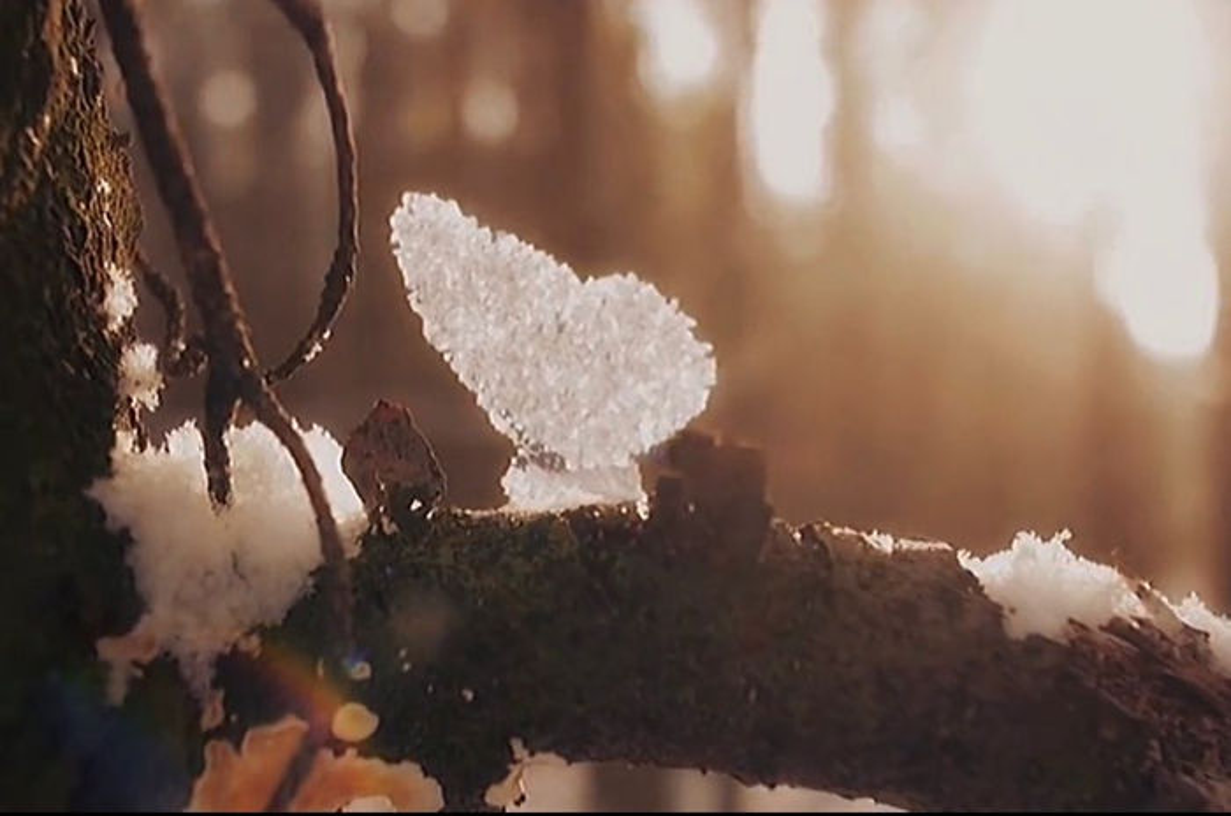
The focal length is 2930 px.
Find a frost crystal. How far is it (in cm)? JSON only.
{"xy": [553, 352], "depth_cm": 33.5}
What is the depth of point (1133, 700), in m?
0.312
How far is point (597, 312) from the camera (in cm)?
33.4
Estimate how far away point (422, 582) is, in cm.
31.7
